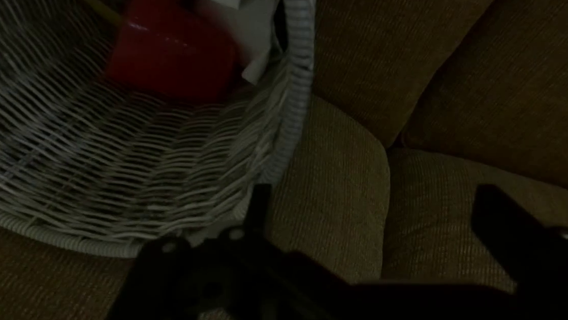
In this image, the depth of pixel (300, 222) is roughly 0.315 m.
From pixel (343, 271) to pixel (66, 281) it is 0.202 m.
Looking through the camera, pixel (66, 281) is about 0.250 m away.
